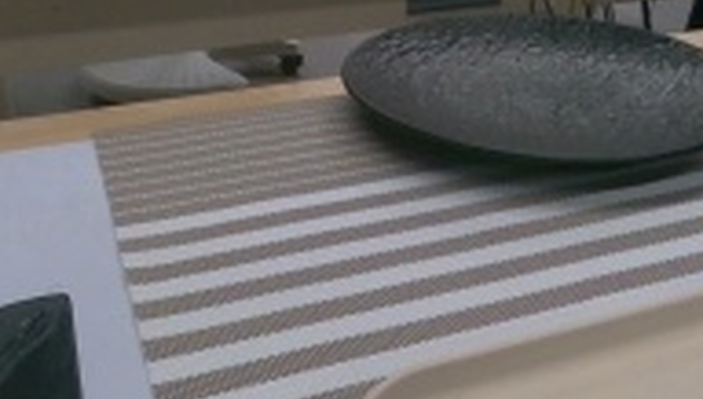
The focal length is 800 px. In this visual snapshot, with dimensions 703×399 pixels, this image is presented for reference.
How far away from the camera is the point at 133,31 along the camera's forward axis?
1.393 metres

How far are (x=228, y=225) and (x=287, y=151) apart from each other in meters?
0.075

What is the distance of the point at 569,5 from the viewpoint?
1675 mm

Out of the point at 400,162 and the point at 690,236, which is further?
the point at 400,162

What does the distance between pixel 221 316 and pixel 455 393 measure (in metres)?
0.087

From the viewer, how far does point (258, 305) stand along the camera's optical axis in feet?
0.904

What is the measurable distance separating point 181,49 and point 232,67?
1.753 feet

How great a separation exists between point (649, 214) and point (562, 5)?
143.1 centimetres

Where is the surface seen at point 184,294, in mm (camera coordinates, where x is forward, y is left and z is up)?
(281, 59, -34)

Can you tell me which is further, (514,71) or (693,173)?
(514,71)

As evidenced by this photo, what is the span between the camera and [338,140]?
1.303 feet

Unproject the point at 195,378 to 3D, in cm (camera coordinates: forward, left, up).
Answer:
(24.2, 4.8, -5.6)

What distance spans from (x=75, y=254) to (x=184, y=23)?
46.36 inches

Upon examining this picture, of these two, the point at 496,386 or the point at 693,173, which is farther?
the point at 693,173

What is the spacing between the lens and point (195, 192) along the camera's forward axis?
13.77 inches

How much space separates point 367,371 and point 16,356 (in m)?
0.175

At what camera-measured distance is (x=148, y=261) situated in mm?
299

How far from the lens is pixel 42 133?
452 millimetres

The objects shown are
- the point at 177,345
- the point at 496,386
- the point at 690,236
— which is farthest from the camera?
the point at 690,236

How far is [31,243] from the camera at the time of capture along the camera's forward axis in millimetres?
312

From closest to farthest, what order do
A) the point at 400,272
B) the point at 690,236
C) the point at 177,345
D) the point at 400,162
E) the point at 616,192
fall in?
the point at 177,345 → the point at 400,272 → the point at 690,236 → the point at 616,192 → the point at 400,162

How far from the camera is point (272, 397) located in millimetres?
234

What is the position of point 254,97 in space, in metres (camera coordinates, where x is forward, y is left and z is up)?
(0.504, 0.060, 0.063)
